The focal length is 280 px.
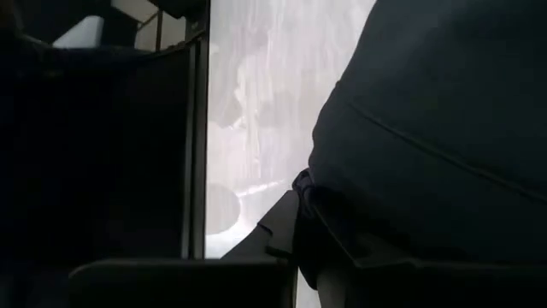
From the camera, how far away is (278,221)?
77 millimetres

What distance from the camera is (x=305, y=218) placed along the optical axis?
88 mm

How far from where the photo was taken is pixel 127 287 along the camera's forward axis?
0.114ft

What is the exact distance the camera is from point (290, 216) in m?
0.080

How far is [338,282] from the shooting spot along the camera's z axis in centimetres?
6.4

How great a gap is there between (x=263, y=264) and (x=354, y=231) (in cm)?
4.2

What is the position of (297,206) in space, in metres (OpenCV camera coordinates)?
(0.008, 0.016, 0.089)

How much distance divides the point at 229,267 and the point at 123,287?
0.045ft

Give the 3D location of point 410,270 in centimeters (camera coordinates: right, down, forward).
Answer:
(1.8, 1.5, 3.6)

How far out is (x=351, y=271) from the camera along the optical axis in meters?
0.056

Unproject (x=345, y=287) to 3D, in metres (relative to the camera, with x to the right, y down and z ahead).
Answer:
(0.015, 0.028, 0.059)

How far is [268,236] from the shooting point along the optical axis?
6.8 centimetres

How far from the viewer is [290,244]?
6.5cm

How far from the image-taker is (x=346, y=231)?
0.070 metres
